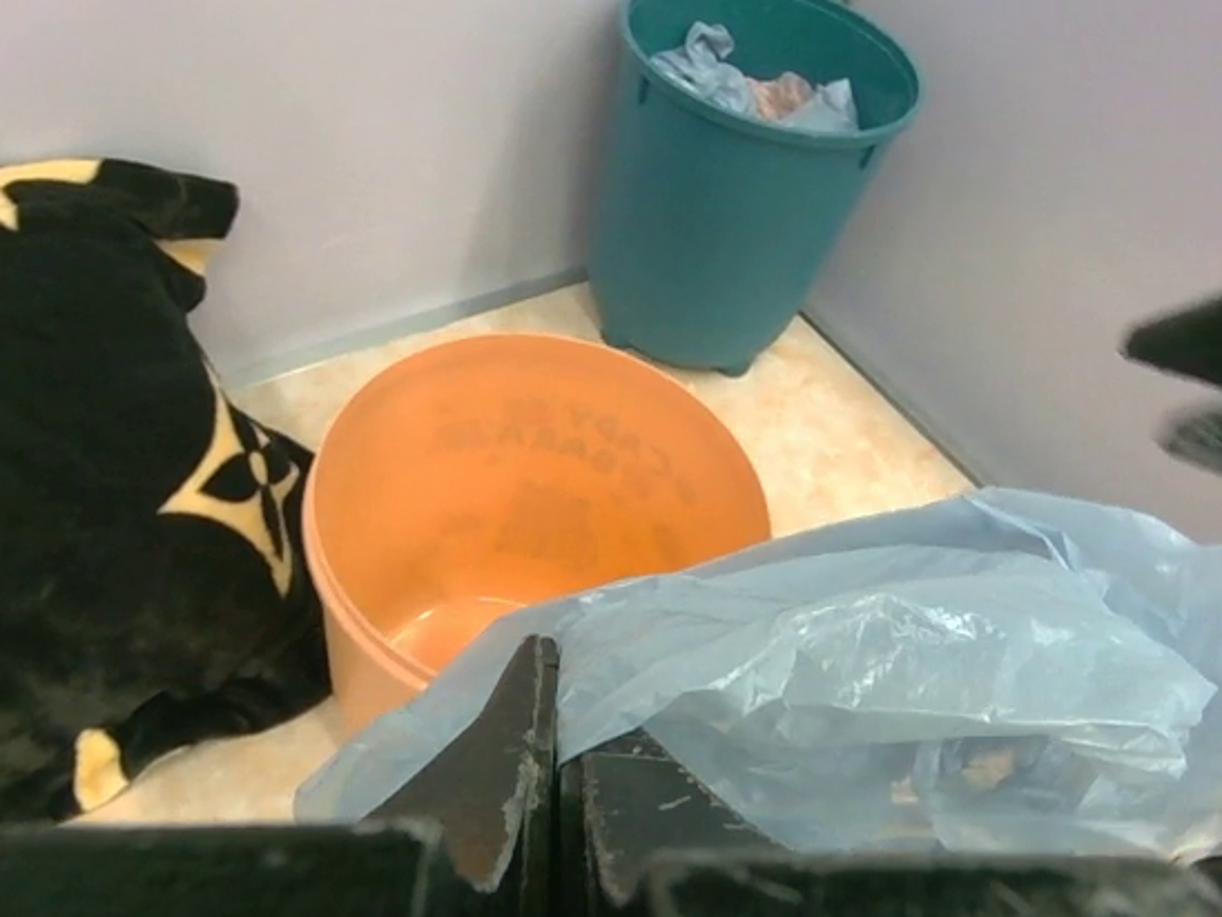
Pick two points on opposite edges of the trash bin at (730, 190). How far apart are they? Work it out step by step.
Actual span ≈ 20.0 cm
Edge pixels: (607, 163), (856, 197)
Span in pixels = √((856 - 607)² + (197 - 163)²) = 251 px
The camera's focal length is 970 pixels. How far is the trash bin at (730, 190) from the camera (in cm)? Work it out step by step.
Distance = focal length · actual span / span in pixels = 970 · 20.0 / 251 = 77.3 cm
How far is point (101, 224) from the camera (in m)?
0.61
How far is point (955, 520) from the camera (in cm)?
14.9
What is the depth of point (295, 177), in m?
0.75
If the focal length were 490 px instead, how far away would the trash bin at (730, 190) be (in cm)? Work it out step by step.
Distance = focal length · actual span / span in pixels = 490 · 20.0 / 251 = 39.0 cm
